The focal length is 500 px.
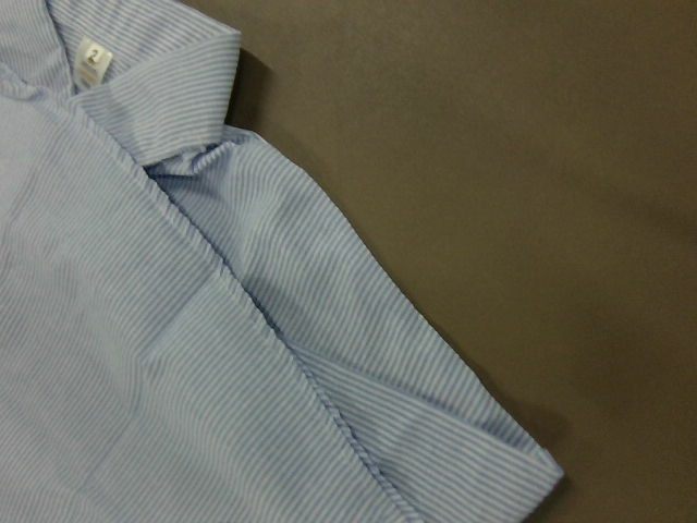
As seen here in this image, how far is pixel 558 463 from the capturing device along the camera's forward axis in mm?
169

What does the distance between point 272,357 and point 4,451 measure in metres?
0.17

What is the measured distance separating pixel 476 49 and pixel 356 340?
118mm

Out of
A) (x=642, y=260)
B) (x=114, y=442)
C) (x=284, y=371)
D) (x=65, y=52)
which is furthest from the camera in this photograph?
(x=65, y=52)

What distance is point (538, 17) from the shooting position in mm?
179

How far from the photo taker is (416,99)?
19.3 cm

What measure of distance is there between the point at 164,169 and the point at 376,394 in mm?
134

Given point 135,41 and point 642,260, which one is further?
point 135,41

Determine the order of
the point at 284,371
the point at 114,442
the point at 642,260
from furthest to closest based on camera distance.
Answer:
the point at 114,442 → the point at 284,371 → the point at 642,260

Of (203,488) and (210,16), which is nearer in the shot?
(203,488)

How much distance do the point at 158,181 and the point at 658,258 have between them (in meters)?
0.20

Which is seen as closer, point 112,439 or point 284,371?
point 284,371

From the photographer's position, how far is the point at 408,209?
0.19 meters

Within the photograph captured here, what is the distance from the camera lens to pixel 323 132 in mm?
206

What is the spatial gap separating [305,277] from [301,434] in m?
0.06

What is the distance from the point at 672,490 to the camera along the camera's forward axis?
0.513 feet

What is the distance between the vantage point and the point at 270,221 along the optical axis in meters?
0.21

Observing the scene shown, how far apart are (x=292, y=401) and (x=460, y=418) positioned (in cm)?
6.3

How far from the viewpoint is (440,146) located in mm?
189

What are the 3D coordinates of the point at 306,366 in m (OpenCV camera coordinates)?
(-0.017, 0.042, 0.199)

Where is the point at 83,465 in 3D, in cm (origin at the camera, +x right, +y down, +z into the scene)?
(-12.4, 9.6, 23.4)

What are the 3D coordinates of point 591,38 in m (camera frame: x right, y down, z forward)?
(0.083, -0.076, 0.172)

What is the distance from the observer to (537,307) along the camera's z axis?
0.17 metres
